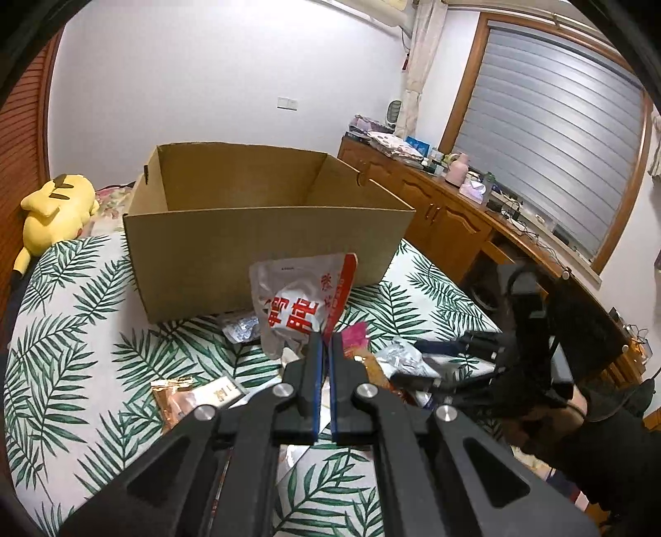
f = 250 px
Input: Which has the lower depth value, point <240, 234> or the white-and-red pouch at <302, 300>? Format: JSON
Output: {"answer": "white-and-red pouch at <302, 300>"}
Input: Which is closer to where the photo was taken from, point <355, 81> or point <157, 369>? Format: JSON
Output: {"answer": "point <157, 369>"}
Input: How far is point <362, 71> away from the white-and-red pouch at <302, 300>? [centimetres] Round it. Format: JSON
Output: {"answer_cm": 242}
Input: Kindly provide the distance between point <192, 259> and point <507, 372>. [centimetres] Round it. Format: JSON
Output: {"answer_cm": 28}
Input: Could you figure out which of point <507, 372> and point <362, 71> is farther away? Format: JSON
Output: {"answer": "point <362, 71>"}
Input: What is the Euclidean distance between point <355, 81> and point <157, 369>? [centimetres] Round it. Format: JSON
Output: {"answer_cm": 242}
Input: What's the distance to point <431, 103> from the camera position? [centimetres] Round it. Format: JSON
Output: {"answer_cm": 166}
